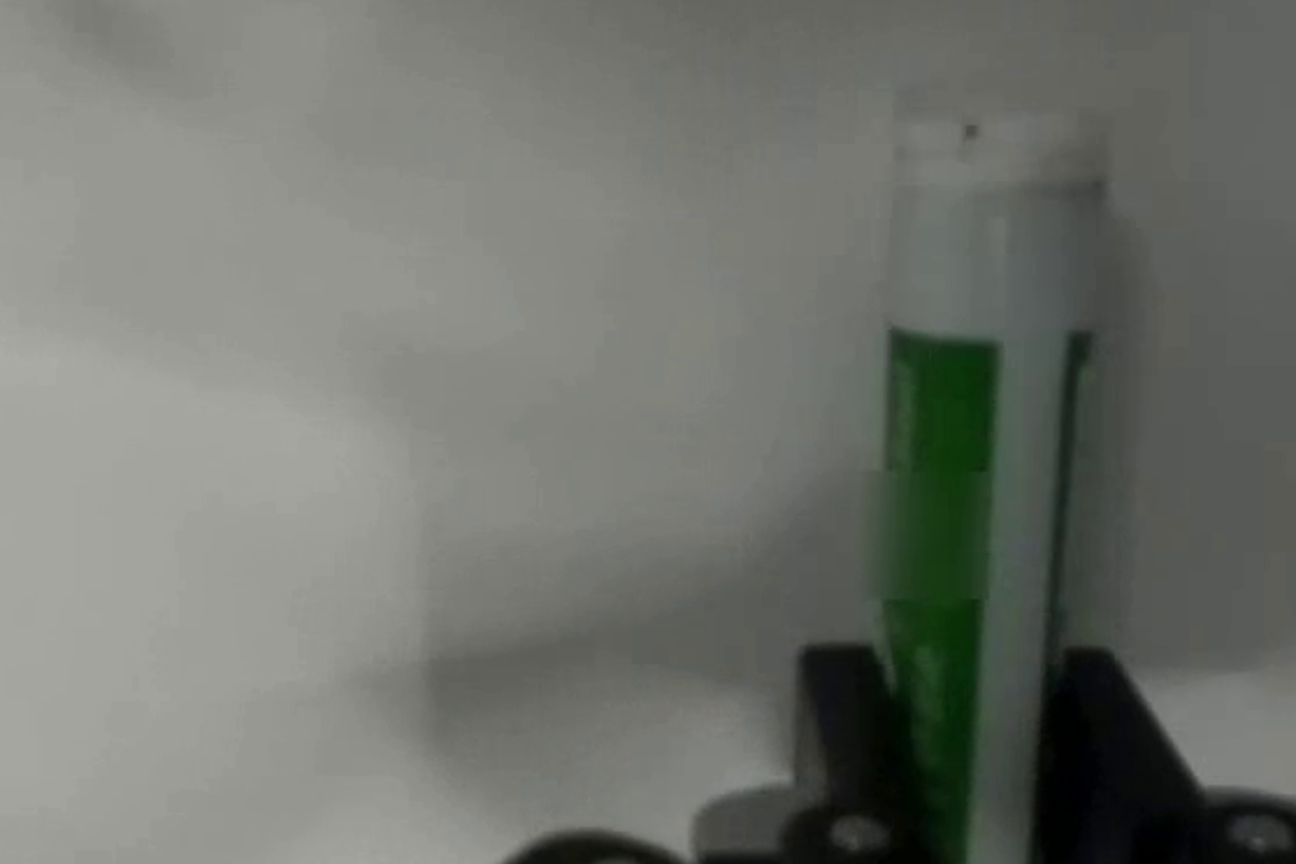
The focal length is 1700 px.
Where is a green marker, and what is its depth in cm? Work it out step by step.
Position in the image: (997, 196)
Edges: (881, 524), (1066, 538)
Apparent size = √((1066 - 881)² + (538 - 524)²) = 186 px
Physical size ≈ 1.7 cm
Distance from the camera = focal length × physical size / apparent size = 1700 × 1.7 / 186 = 15.5 cm
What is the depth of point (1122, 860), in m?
0.14
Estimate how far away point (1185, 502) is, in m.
0.18
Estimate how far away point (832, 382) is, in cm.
17.2
